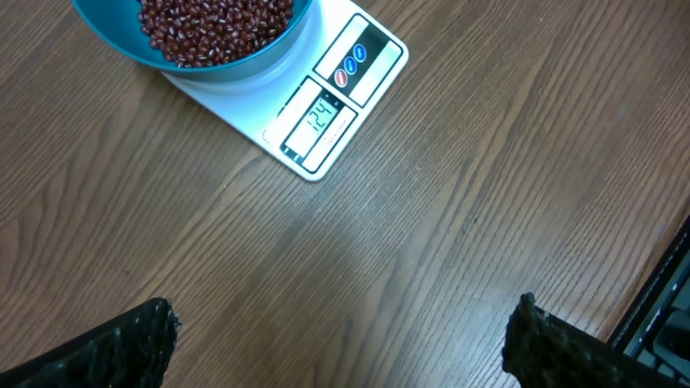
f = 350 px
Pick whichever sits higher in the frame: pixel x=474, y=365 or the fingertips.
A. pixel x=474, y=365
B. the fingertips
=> B. the fingertips
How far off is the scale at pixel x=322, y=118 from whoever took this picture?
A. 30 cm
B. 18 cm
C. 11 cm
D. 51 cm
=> A. 30 cm
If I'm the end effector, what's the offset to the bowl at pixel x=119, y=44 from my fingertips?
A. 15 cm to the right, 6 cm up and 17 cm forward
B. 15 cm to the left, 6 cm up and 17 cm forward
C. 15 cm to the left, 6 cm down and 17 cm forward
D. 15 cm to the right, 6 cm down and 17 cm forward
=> B. 15 cm to the left, 6 cm up and 17 cm forward
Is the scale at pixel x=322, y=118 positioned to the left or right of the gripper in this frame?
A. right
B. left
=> B. left
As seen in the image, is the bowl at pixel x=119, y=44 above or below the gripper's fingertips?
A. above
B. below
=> A. above
